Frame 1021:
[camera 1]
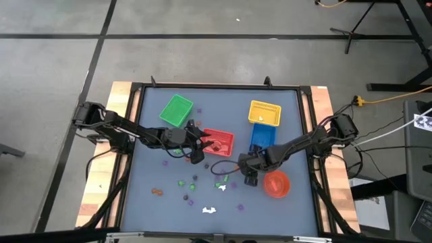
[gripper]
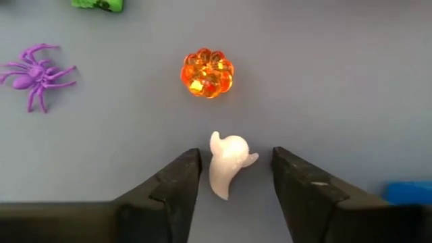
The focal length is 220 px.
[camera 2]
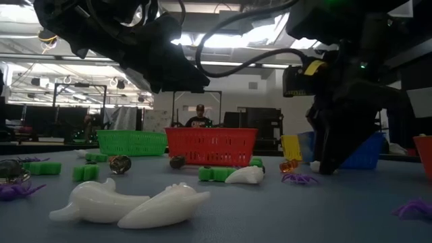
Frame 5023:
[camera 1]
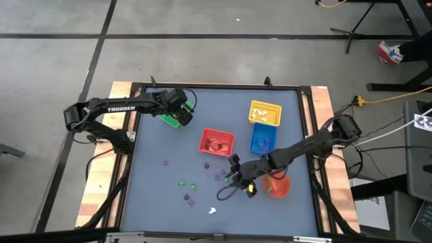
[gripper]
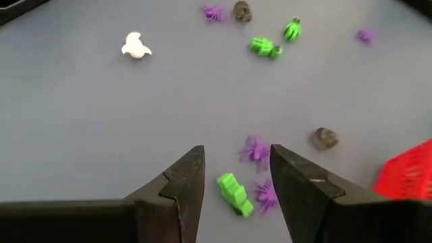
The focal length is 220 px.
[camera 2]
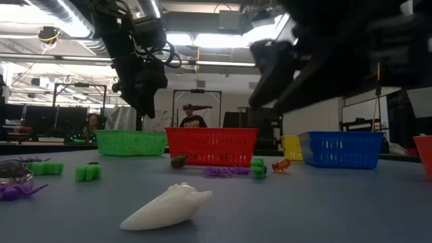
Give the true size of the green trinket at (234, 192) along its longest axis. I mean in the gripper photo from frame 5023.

The real-world length of the green trinket at (234, 192) comes to approximately 3.6 cm.

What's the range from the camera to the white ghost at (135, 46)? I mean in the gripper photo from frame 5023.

The estimated depth of the white ghost at (135, 46) from the camera is 19.2 cm.

